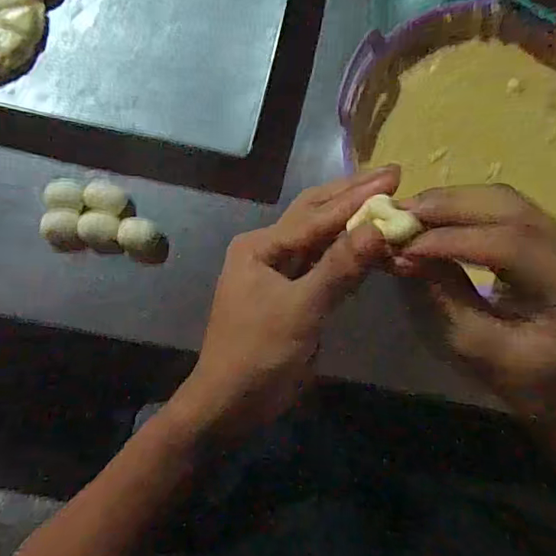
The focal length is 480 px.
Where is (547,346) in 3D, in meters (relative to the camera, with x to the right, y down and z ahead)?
(0.116, 0.028, 0.221)

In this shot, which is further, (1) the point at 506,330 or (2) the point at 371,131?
(2) the point at 371,131

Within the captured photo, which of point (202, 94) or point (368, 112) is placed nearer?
point (368, 112)

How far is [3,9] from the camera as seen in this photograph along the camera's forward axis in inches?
19.91

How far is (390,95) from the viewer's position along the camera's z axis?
1.569 feet

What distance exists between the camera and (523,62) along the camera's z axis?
1.563 feet

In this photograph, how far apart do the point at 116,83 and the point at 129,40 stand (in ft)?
0.199

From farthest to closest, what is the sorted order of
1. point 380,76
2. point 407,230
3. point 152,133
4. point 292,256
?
point 152,133 > point 380,76 > point 292,256 > point 407,230

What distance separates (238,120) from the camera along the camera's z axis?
0.539m

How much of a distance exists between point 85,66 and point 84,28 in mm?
50

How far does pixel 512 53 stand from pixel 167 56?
0.382 meters

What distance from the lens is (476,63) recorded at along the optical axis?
1.563ft

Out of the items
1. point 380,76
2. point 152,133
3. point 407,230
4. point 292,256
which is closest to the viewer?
point 407,230

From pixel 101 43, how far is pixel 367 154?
35.3cm

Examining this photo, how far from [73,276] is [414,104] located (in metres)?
0.403

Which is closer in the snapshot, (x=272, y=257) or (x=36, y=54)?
(x=272, y=257)

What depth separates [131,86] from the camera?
0.546 metres

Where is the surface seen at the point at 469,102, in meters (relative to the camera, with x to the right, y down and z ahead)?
(0.196, -0.182, 0.488)

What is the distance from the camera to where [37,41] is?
1.745ft

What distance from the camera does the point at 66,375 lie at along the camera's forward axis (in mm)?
430

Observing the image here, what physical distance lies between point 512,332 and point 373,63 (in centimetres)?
32.4

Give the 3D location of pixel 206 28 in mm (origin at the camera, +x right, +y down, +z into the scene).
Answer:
(-89, -308, 556)

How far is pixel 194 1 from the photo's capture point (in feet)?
1.819
